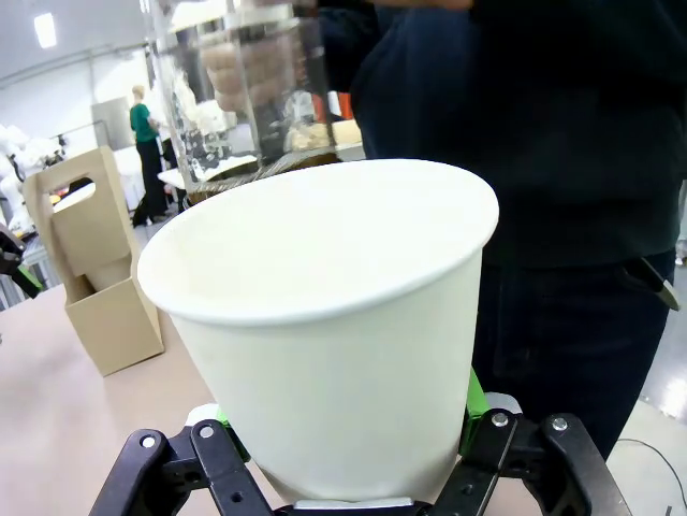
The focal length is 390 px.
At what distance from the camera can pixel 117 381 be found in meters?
0.354

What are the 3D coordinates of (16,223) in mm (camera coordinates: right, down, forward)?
(-2274, -306, 2023)

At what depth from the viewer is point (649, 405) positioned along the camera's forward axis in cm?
104.9

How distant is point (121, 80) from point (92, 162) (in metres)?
6.216

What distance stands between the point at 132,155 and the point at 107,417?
6198 mm

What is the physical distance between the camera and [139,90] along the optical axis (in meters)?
3.970

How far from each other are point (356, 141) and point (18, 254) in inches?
59.52

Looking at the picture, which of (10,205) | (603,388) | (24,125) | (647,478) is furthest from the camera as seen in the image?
(24,125)

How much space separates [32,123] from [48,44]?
1.572 meters

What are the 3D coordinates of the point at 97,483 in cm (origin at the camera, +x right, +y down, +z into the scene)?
(-19.6, 17.1, 23.2)

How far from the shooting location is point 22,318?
517 mm

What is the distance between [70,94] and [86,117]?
49.0cm

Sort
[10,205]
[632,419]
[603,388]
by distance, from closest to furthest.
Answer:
[603,388], [632,419], [10,205]

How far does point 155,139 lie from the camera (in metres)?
4.002

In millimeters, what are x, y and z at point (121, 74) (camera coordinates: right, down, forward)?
(-3460, -2999, 4895)

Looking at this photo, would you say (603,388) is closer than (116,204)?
Yes

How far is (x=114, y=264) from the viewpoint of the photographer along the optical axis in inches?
16.84

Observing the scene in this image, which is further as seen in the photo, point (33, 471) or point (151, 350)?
point (151, 350)

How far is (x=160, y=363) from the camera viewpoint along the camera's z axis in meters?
0.375

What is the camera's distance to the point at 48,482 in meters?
0.226

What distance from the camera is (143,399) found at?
0.326 meters

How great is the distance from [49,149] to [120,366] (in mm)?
1917

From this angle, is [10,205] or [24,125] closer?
[10,205]
